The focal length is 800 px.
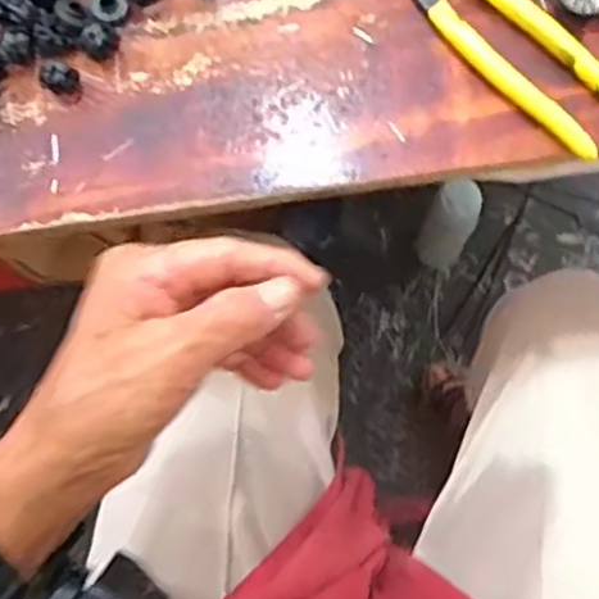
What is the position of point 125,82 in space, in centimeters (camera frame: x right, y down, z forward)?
(-8.9, -11.2, 41.6)

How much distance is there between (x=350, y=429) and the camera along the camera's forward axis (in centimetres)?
107.7

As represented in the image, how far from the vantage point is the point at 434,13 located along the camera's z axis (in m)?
0.413

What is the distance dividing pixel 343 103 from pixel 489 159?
0.269 feet

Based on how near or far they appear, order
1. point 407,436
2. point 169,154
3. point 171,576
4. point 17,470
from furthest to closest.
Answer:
point 407,436 > point 171,576 > point 169,154 > point 17,470

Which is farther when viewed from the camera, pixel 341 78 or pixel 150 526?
pixel 150 526

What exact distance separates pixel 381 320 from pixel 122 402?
0.822 metres

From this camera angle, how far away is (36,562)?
337mm

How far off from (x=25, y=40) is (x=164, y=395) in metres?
0.207

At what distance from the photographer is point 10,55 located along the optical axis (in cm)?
41.1

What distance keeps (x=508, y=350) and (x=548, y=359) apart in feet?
0.115

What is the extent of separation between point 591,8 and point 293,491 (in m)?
0.341

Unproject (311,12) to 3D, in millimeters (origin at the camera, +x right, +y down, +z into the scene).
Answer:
(6, -155, 422)

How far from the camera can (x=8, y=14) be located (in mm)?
411

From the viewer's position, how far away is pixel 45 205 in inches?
15.79

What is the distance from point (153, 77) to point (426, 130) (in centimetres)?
14.4

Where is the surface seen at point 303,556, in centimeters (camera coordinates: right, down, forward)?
(0.4, 15.3, 49.6)

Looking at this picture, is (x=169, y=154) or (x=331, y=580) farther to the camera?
(x=331, y=580)

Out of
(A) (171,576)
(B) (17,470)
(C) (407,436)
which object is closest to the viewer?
(B) (17,470)

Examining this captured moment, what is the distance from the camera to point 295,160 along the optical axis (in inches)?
16.02

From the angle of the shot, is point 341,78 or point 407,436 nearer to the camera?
point 341,78

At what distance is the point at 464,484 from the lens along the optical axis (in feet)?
1.803

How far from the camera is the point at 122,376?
310 mm
